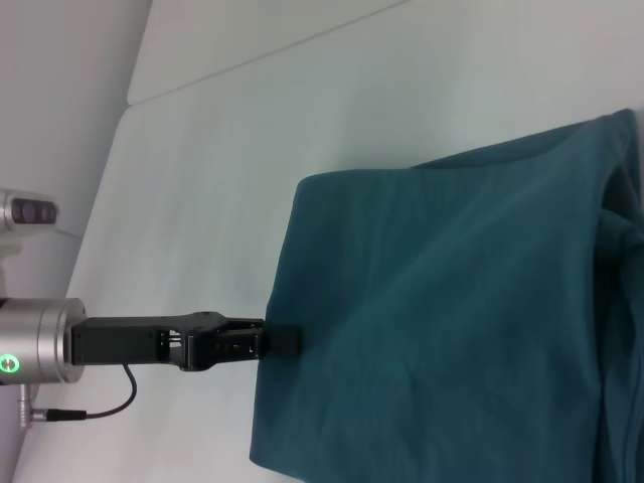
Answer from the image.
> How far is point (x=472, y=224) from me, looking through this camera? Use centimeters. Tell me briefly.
The range from the camera to point (x=472, y=224) is 38.0 centimeters.
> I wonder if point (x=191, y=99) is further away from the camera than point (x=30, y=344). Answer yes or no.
yes
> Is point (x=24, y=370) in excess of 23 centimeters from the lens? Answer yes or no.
yes
